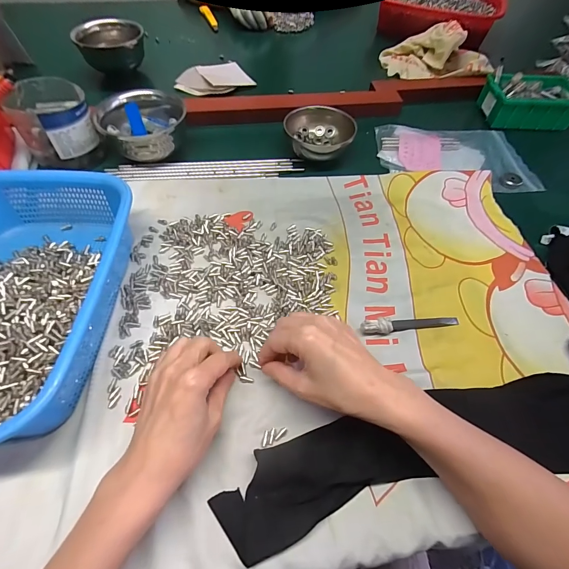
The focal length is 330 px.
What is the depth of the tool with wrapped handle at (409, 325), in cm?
34.3
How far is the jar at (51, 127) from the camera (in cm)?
47.2
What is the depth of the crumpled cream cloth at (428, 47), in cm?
68.3
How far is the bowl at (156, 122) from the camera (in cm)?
48.6
